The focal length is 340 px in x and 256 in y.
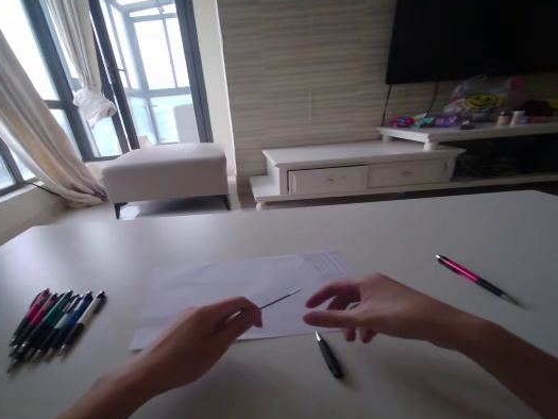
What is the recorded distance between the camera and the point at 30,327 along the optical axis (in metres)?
0.348

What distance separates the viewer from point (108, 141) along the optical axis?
3.672 meters

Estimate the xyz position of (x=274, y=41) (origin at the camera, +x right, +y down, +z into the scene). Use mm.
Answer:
(-41, -1197, 1939)

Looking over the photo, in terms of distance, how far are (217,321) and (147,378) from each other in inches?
3.08

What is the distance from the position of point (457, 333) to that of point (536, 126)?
7.092 ft

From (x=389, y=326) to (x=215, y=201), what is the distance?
178.1 centimetres

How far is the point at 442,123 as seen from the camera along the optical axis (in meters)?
2.001

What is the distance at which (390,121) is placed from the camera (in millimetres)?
2234

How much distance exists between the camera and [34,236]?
200.7cm

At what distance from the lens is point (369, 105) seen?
7.096 feet

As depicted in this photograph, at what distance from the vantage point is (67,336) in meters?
0.342

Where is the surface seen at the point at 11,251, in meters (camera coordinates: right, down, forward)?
(-1.729, 0.353, 1.919)

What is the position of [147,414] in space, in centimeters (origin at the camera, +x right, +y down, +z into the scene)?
(-10.0, 20.9, 23.0)

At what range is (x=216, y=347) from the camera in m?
0.274

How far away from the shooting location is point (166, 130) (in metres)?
5.286
